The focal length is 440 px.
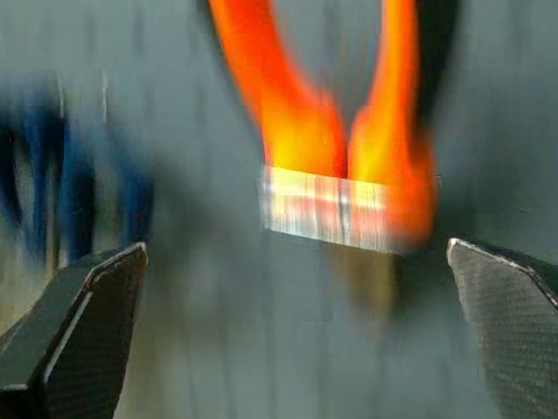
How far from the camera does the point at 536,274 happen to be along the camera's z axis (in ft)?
0.252

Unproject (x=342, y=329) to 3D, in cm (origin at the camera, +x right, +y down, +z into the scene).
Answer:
(2.8, 5.3, 19.4)

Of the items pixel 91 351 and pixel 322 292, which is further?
pixel 322 292

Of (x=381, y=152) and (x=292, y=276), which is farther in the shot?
(x=292, y=276)

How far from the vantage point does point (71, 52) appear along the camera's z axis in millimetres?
192

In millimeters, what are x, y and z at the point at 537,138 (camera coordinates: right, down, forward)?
(77, -21, 136)

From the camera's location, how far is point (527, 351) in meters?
0.077

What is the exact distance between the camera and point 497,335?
0.086 meters

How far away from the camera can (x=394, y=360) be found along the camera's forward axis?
0.189 metres

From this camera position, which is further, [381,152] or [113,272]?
[381,152]

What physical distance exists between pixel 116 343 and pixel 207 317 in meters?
0.150

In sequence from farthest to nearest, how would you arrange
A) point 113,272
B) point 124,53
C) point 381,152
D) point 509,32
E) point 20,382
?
point 124,53
point 509,32
point 381,152
point 113,272
point 20,382

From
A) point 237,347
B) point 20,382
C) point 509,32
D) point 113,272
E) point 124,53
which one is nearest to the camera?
point 20,382

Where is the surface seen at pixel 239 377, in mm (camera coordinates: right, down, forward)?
(-22, 92, 237)

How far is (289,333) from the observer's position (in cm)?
20.8

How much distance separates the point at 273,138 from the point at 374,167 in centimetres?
2.9

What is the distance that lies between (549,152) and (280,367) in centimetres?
15.2

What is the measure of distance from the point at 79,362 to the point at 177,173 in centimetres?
13.3

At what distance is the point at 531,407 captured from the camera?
0.075m

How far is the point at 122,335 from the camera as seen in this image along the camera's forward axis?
0.083 meters

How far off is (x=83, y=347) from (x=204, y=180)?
0.127 m

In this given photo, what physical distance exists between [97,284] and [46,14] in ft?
0.556

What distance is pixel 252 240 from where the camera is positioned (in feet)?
0.632
